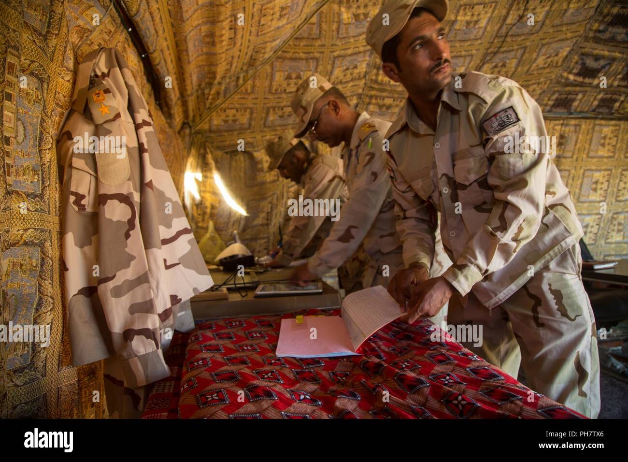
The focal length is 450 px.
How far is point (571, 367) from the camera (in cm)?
121.6
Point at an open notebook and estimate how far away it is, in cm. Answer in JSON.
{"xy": [338, 328], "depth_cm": 124.2}
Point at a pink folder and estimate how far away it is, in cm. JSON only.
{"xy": [318, 346], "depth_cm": 111.9}
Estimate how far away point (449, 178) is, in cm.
136.6
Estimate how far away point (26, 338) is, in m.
0.982
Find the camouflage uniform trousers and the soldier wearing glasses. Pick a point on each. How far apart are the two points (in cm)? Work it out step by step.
Camouflage uniform trousers: at (543, 334), depth: about 124.7 cm
Soldier wearing glasses: at (360, 184), depth: about 196.7 cm
Difference across the image: about 65.4 cm
Depth difference = 196.7 - 124.7 = 72.0 cm
Distance = sqrt(difference across the image^2 + depth difference^2) = sqrt(65.4^2 + 72.0^2) = 97.3 cm
